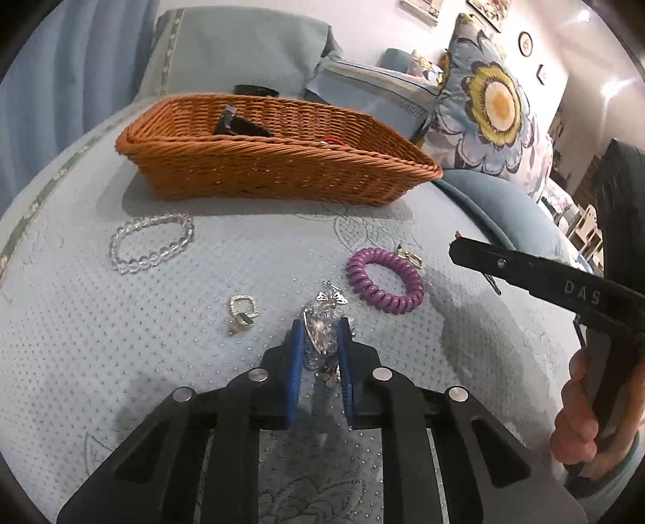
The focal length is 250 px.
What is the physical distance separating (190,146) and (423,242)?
0.213 meters

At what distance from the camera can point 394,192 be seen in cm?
23.0

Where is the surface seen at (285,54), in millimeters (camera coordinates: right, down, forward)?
(-160, -917, 770)

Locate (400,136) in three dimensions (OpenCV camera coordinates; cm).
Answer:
(9.5, -15.7, 25.9)

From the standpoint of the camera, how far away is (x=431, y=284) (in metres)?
0.182

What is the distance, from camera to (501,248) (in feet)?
0.398

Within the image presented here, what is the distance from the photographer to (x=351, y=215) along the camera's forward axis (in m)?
0.220

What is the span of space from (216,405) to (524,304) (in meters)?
0.303

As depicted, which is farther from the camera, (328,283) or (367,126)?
(367,126)

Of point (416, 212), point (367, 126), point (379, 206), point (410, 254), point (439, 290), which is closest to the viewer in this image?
point (439, 290)

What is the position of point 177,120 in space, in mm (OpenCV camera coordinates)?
(-176, -177, 224)

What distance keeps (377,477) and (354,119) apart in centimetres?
38.3

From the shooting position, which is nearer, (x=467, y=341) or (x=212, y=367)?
(x=212, y=367)

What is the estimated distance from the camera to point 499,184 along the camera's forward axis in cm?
36.9

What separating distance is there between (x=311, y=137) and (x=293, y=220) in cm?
17.6

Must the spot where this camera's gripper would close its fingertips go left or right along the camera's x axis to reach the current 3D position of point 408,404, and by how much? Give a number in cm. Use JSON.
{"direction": "right", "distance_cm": 2.6}

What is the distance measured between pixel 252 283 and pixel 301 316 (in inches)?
1.36

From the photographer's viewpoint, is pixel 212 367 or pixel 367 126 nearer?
pixel 212 367

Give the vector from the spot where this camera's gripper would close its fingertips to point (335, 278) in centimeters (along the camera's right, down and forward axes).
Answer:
(0.9, -2.7, 2.9)

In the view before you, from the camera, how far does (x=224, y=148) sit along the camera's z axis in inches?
5.17

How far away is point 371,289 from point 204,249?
0.359ft

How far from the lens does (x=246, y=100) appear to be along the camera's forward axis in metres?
0.251

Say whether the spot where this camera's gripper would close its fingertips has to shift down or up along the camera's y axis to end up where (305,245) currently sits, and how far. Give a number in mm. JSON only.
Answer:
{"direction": "up", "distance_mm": 50}

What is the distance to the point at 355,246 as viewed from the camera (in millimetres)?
190

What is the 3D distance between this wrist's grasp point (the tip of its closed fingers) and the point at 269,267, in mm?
52

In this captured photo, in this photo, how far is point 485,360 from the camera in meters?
0.141

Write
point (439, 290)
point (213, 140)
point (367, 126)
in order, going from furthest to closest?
point (367, 126), point (439, 290), point (213, 140)
